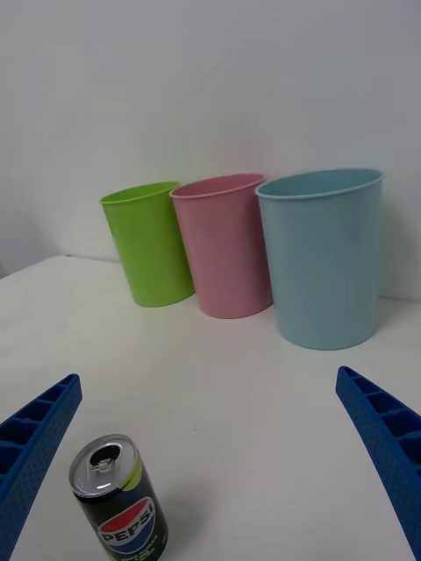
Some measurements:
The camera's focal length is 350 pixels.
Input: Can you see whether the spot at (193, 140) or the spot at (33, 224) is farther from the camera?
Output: The spot at (33, 224).
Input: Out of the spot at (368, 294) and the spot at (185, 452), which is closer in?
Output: The spot at (185, 452).
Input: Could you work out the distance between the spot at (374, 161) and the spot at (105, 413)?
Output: Roughly 20.6 in.
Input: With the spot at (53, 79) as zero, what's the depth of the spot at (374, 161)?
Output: Roughly -11.7 in.
